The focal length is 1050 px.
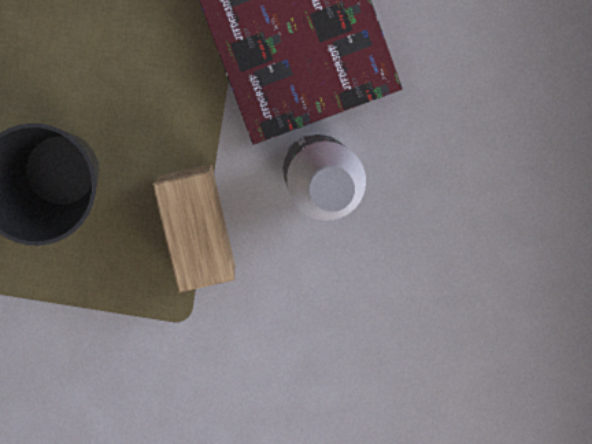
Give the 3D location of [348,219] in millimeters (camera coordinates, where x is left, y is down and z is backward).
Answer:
(-43, -2, -859)

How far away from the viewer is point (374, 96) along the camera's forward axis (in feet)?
2.695

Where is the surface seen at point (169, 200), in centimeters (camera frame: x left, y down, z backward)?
(9.5, -1.6, -78.6)

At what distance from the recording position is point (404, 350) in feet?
2.877

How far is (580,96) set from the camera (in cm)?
85.3

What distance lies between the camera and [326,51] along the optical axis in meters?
0.815

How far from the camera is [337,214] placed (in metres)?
0.737

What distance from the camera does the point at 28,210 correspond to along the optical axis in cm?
79.9

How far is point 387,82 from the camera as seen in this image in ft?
2.692

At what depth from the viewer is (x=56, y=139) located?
0.833 m

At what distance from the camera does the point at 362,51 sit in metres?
0.816
